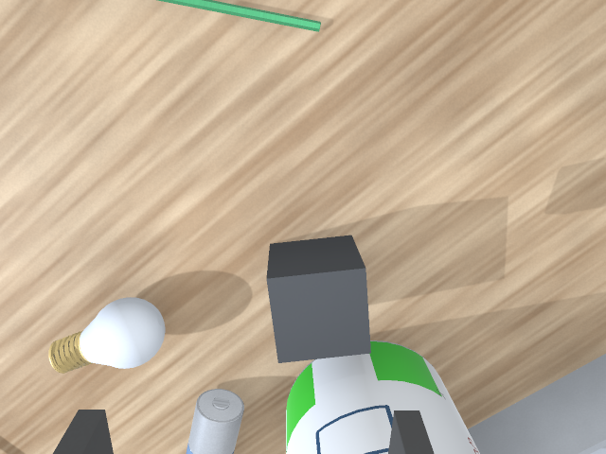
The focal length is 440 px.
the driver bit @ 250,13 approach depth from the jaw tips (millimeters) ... 87
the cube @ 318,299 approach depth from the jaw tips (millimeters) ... 50
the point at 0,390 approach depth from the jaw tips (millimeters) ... 76
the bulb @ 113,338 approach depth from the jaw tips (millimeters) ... 54
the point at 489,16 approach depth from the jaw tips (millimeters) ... 91
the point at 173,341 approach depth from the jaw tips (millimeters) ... 79
